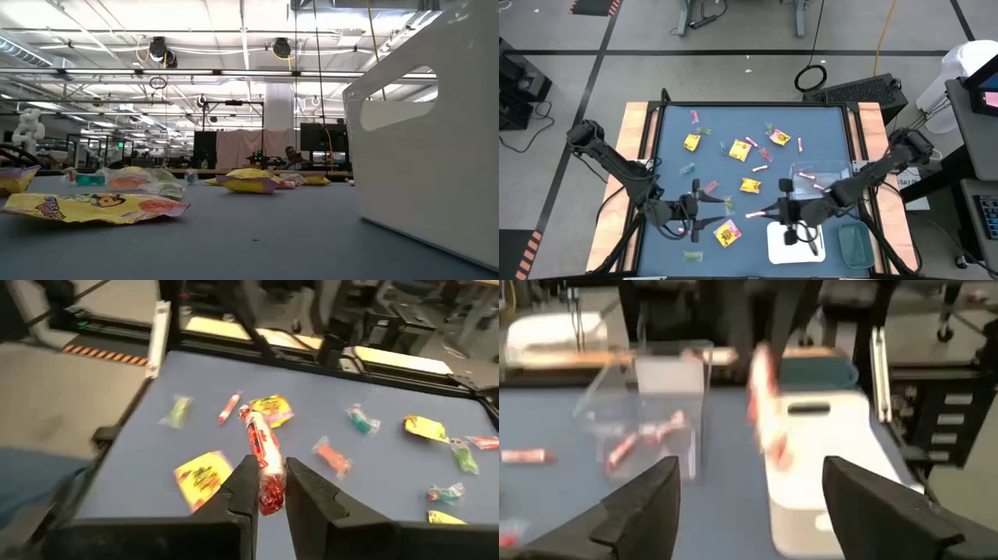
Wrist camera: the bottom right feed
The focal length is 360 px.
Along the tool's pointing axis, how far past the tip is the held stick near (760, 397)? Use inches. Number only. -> 3.5
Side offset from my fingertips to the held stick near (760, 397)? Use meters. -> right 0.011
